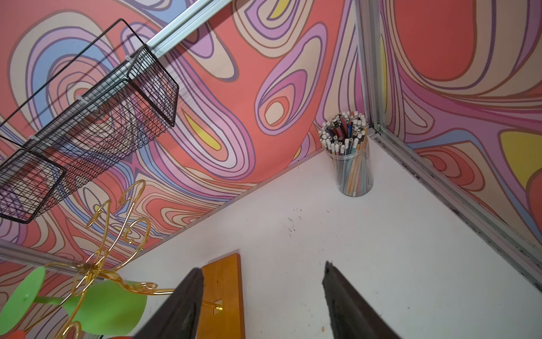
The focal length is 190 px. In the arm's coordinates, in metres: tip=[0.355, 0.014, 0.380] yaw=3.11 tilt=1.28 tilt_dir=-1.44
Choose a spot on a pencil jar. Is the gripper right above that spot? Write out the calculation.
Pencil jar: at (351, 165)
Where the gripper would land: (357, 338)
Offset right in the image ≈ 0.089 m, ignoring height (the point only appears left of the landing spot because of the viewpoint)
Offset up in the image ≈ 0.251 m
Image right, in the arm's axes = (cos(yaw), sin(yaw)) = (cos(3.11), sin(3.11)) = (-1.000, 0.032)
Image up, in the arm's axes = (-sin(yaw), cos(yaw)) = (-0.032, -1.000)
Move = offset right × image right + offset up × image up = 0.089 × (-1.000, 0.032) + 0.251 × (-0.032, -1.000) = (-0.097, -0.248) m
New position = tip + move = (0.355, 0.014) + (-0.097, -0.248) = (0.258, -0.234) m
Length of the move = √((-0.097)² + (-0.248)²) = 0.266 m
Lined up (within 0.02 m)? 0.266 ≥ 0.02, so no
